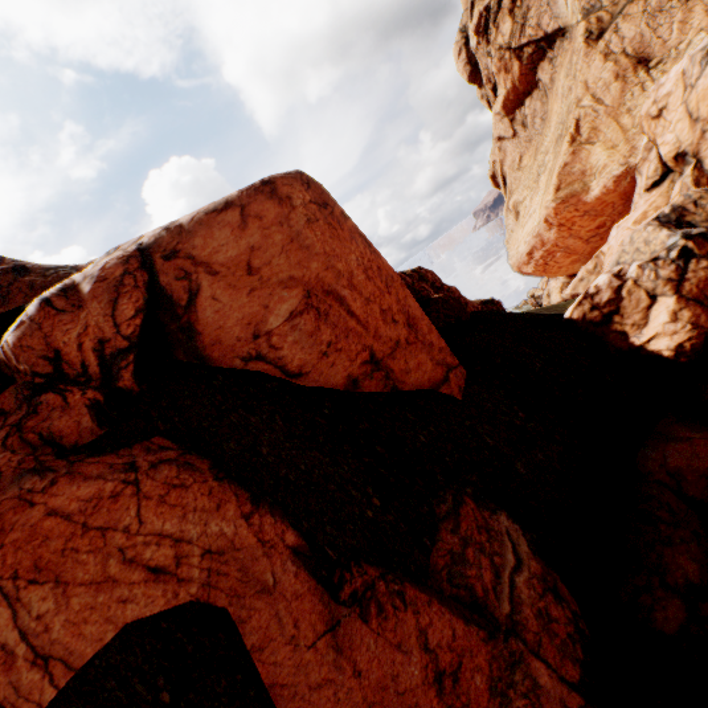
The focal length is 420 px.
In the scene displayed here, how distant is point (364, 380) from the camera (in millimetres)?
6936

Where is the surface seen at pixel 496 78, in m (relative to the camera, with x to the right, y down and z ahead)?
(10.68, -20.49, 31.61)

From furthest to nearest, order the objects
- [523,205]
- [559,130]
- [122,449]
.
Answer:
1. [523,205]
2. [559,130]
3. [122,449]

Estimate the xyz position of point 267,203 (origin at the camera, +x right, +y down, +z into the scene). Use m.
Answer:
(-1.45, -2.55, 7.28)

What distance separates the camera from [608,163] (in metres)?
24.0

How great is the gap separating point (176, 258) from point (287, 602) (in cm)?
531

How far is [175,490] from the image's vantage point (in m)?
5.24

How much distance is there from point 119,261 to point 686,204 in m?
12.0

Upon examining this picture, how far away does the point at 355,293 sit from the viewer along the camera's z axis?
6966mm

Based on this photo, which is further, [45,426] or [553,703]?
[45,426]

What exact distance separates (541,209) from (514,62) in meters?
11.5

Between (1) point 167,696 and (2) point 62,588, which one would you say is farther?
(2) point 62,588

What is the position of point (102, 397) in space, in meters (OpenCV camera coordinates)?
(-3.52, 0.62, 6.06)

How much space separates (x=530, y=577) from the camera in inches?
208

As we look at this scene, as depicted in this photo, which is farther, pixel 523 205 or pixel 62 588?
pixel 523 205

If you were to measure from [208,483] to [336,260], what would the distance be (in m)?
3.91

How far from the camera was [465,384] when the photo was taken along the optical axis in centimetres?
752

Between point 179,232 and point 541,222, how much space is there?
87.8 ft

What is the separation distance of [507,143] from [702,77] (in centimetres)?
1858

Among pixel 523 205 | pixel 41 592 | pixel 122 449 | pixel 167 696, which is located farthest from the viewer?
pixel 523 205

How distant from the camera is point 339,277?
22.7 ft

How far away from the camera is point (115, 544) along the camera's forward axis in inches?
192

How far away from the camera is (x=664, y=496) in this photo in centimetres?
635
